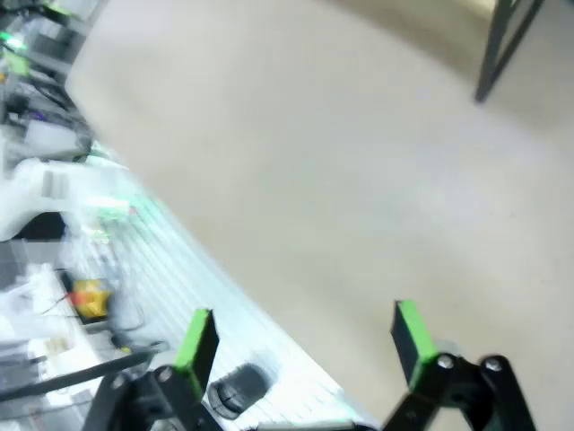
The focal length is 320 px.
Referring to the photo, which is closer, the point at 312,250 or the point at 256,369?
the point at 312,250

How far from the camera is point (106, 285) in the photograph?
2.533ft

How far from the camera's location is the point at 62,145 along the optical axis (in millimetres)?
1812

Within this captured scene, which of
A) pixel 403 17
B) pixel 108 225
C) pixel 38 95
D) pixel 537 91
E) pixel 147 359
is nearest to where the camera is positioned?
pixel 537 91

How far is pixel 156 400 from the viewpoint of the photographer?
0.308 ft

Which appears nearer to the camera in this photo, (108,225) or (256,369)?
(256,369)

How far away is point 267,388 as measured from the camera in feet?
1.849

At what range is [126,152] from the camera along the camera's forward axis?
537 millimetres

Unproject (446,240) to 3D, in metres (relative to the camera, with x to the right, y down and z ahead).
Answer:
(0.172, 0.019, 0.320)

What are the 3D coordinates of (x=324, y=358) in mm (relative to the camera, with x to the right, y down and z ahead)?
(46, 171, 381)

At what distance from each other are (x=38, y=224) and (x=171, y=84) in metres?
1.914

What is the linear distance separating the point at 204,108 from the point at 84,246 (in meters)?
0.655

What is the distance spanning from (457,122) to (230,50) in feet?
1.096

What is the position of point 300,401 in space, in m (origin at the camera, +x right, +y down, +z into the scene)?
(0.024, 0.334, 0.540)

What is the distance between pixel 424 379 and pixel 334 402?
497 mm

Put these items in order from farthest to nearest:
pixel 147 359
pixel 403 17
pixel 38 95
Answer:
pixel 38 95, pixel 147 359, pixel 403 17

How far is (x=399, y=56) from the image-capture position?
0.334 m

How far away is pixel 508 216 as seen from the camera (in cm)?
28.9

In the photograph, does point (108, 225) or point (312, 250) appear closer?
point (312, 250)

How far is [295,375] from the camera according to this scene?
54.8 cm

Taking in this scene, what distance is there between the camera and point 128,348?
717 millimetres

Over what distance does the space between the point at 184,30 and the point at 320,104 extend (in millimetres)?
309

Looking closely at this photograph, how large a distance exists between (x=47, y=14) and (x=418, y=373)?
216.0cm
